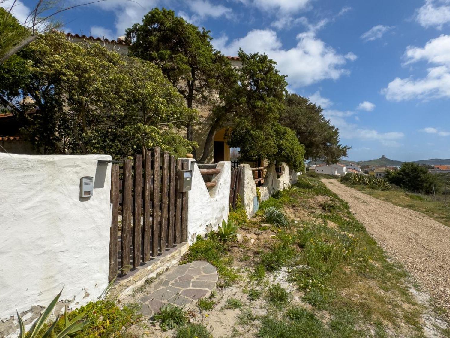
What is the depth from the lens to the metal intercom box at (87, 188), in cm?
270.7
